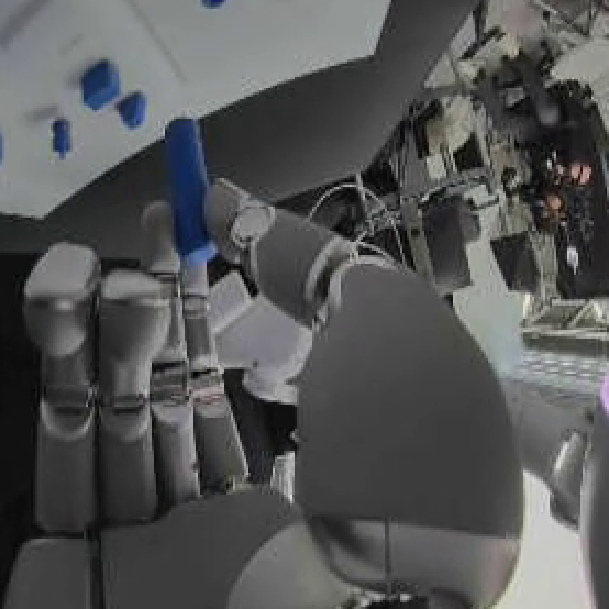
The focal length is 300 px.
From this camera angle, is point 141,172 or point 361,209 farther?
point 361,209

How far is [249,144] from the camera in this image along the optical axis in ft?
1.14

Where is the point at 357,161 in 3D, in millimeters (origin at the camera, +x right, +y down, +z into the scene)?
(111, -228, 572)

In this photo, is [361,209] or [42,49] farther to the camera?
[361,209]

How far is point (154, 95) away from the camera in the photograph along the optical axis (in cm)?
18.5

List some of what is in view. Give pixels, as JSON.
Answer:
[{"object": "slim blue peg", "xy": [187, 187]}]

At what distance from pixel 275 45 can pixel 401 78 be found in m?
0.18

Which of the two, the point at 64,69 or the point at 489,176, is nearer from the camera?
the point at 64,69

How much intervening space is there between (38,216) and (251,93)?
10.66 inches

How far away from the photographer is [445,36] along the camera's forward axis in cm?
23.6

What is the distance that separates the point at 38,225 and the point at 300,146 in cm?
37.4

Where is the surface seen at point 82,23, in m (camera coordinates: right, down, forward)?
(-0.109, -0.122, 0.098)

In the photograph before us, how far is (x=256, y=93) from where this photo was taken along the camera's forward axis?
0.25m

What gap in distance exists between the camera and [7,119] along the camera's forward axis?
0.378ft

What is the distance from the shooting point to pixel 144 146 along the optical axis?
0.25 metres

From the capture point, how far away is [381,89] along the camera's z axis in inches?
12.44

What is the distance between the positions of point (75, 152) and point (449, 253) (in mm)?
1425

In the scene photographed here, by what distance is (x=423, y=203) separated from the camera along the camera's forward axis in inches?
54.08
